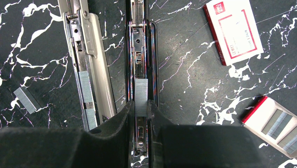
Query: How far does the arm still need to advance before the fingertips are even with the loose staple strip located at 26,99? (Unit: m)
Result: That'd be 0.030 metres.
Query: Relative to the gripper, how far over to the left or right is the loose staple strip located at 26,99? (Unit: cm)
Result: Approximately 15.0 centimetres to the left.
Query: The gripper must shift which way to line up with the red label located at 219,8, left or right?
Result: Right.
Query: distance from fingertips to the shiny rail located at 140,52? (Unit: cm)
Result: The shiny rail located at 140,52 is 5.0 centimetres away.
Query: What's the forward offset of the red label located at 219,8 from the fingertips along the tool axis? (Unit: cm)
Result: About 7.4 centimetres along the axis.
